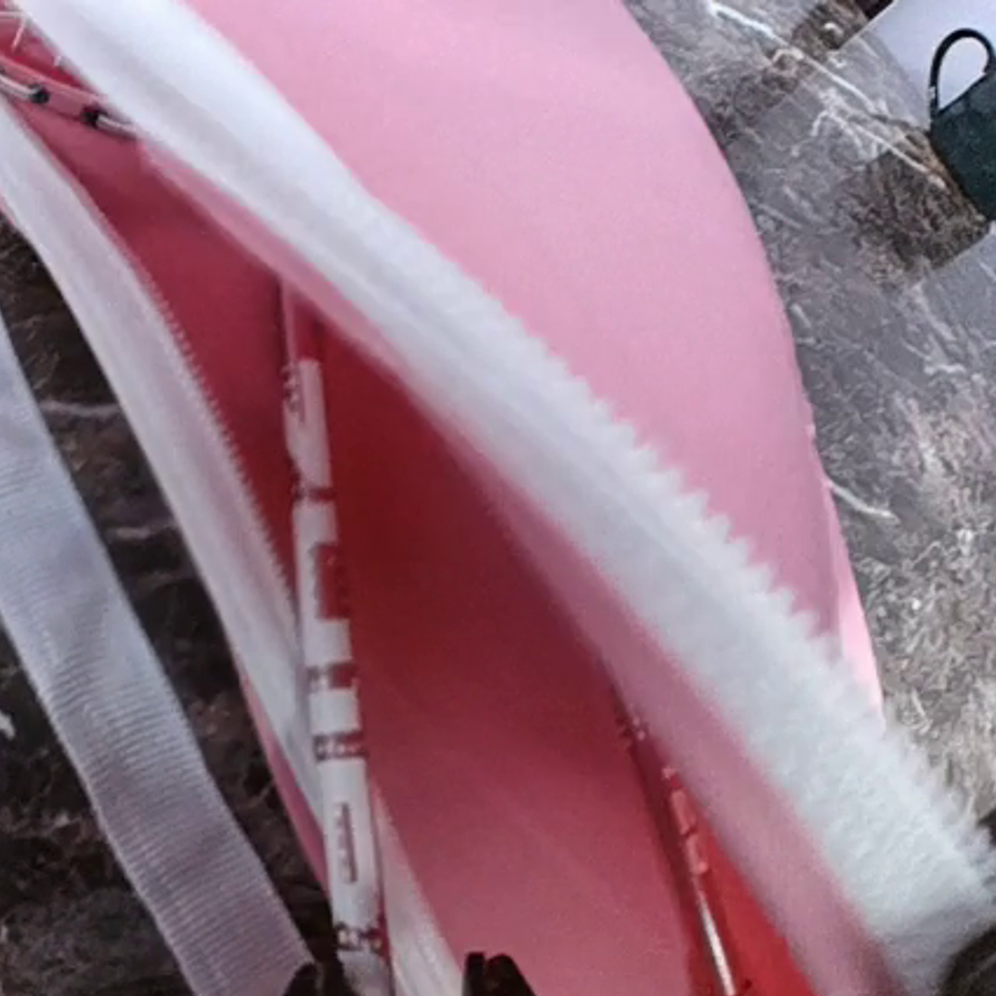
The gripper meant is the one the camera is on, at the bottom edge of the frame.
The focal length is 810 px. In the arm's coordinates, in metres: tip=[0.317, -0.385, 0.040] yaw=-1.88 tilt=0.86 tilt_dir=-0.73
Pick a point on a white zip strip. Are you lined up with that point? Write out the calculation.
White zip strip: at (108, 697)
Where the gripper would land if lowered vertically: (406, 991)
Gap right in the picture ≈ -0.037 m
Gap up in the picture ≈ 0.040 m
Picture right, in the arm's axes = (cos(yaw), sin(yaw)) = (cos(-1.88), sin(-1.88)) = (-0.304, -0.953)
Picture up, in the arm's axes = (-sin(yaw), cos(yaw)) = (0.953, -0.304)
Move = gap right × picture right + gap up × picture up = -0.037 × (-0.304, -0.953) + 0.040 × (0.953, -0.304) = (0.049, 0.023) m
New position = tip + move = (0.317, -0.385) + (0.049, 0.023) = (0.366, -0.362) m
Length of the move = √(0.049² + 0.023²) = 0.054 m
Lined up (within 0.02 m)? 0.054 ≥ 0.02, so no
